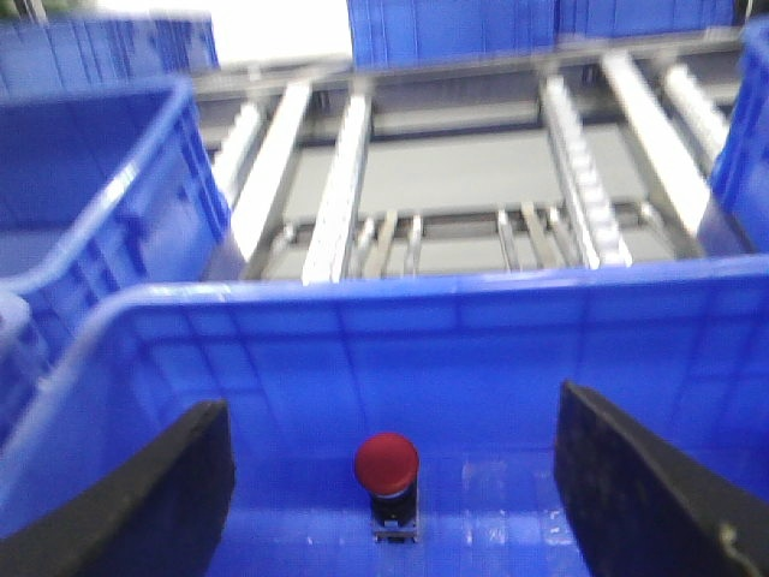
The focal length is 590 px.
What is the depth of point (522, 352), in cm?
35.6
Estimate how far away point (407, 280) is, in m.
0.340
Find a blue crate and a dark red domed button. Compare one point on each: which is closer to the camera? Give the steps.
Blue crate: pixel (397, 33), depth ≈ 128.6 cm
Dark red domed button: pixel (388, 457), depth ≈ 35.0 cm
Depths: 35.0 < 128.6
Answer: dark red domed button
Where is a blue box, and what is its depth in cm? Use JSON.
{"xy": [113, 204], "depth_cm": 45.2}
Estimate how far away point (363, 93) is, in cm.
96.3
